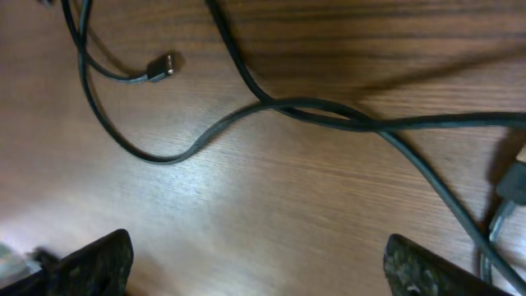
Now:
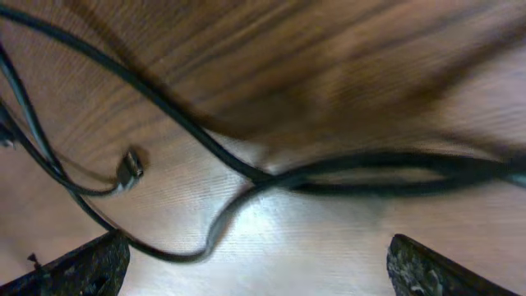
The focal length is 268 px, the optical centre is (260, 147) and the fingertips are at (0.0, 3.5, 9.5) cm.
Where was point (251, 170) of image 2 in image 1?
[262, 94]
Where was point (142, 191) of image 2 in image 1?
[157, 92]
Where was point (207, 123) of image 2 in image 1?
[247, 58]
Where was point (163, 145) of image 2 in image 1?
[201, 61]
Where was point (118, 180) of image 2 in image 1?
[145, 72]
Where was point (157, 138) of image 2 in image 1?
[200, 54]
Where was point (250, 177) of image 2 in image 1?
[259, 98]
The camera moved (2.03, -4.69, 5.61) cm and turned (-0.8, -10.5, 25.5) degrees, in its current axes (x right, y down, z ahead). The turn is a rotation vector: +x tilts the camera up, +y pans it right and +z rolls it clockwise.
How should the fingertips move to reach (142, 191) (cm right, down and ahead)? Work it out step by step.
In image 1: (157, 92)
Lens distortion: small
With the camera's turn undone = (157, 92) rotated by (0.8, 10.5, -25.5) degrees = (195, 128)
Disparity in y = 128 - 191 = -63 px
Pixels from centre = 128 - 147 = -19 px
Depth = (focal length × move down - pixels from centre × move ahead) / disparity = (268 × (-4.69) - (-19) × 5.61) / (-63) = (-1256.92 - (-106.59)) / (-63) = -1150.33 / (-63) = 18.3 cm
Right of the camera = (x - centre x) × depth / focal length = (142 - 260) × 18.3 / 268 = -8.1 cm
Down from the camera = (y - centre y) × depth / focal length = (191 - 147) × 18.3 / 268 = 3.0 cm
Offset = (right, down, depth) - fingertips = (-8.1, 3.0, 18.3) - (0.0, 3.5, 9.5) = (-8.1, -0.5, 8.8) cm
Would the fingertips close on that exact spot? no
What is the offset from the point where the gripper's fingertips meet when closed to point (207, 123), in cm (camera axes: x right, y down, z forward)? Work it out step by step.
In image 1: (247, 58)
Lens distortion: small
With the camera's turn undone = (247, 58) rotated by (0.8, 10.5, -25.5) degrees = (257, 58)
Disparity in y = 58 - 123 = -65 px
Pixels from centre = 58 - 147 = -89 px
Depth = (focal length × move down - pixels from centre × move ahead) / disparity = (268 × (-4.69) - (-89) × 5.61) / (-65) = (-1256.92 - (-499.29)) / (-65) = -757.63 / (-65) = 11.7 cm
Right of the camera = (x - centre x) × depth / focal length = (207 - 260) × 11.7 / 268 = -2.3 cm
Down from the camera = (y - centre y) × depth / focal length = (123 - 147) × 11.7 / 268 = -1.0 cm
Offset = (right, down, depth) - fingertips = (-2.3, -1.0, 11.7) - (0.0, 3.5, 9.5) = (-2.3, -4.5, 2.2) cm
Would the fingertips close on that exact spot? no
